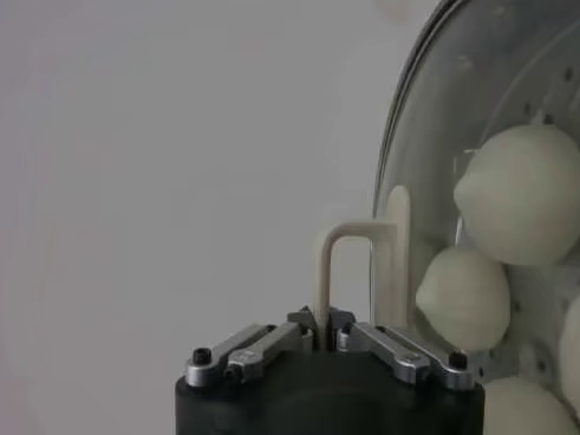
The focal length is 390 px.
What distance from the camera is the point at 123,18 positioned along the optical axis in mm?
474

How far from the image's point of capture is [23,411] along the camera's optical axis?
47.5 centimetres

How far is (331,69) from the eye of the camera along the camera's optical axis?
1.588 ft

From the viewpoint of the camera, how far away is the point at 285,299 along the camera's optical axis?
496 mm

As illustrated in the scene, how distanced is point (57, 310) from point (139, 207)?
159 millimetres

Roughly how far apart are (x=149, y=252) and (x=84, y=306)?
102mm

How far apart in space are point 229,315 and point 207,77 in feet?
0.968

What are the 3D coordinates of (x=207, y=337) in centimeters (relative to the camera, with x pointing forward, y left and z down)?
(49.1, 10.4, 15.0)

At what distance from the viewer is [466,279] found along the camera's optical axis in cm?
24.7

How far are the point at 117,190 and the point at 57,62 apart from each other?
0.168m

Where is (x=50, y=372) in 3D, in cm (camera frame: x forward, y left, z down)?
(47.8, 29.1, 18.9)

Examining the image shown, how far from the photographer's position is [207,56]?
479 mm

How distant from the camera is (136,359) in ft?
1.584

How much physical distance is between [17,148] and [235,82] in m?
0.272

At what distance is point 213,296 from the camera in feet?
1.602

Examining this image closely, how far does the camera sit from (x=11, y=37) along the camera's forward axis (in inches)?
18.38

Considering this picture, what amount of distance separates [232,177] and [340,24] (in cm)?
23.6

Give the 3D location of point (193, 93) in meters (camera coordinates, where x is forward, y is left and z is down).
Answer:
(0.479, 0.118, -0.151)
